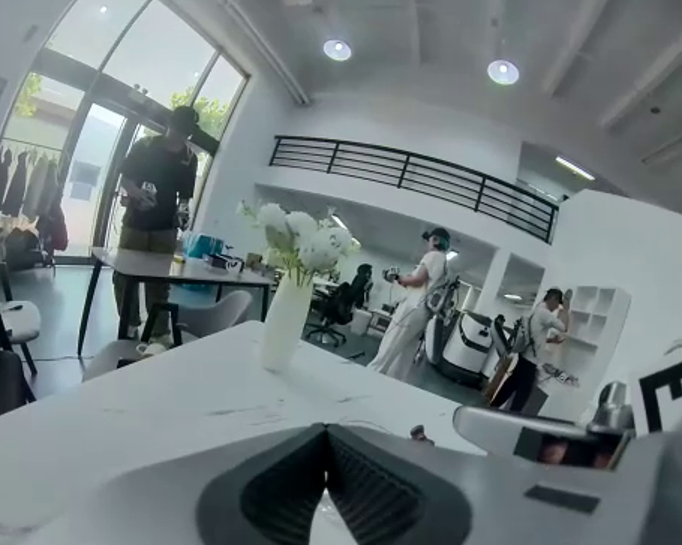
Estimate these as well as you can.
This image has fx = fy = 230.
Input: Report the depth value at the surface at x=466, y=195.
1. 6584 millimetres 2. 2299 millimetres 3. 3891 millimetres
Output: 3. 3891 millimetres
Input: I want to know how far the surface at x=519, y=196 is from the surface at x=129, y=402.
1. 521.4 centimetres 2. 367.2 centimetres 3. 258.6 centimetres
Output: 1. 521.4 centimetres
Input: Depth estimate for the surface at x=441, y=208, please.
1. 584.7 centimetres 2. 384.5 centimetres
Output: 2. 384.5 centimetres
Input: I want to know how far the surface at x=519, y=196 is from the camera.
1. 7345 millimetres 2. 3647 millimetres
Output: 2. 3647 millimetres
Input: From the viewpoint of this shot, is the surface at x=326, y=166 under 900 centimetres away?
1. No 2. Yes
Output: 2. Yes
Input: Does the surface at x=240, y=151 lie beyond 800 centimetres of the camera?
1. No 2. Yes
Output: 1. No
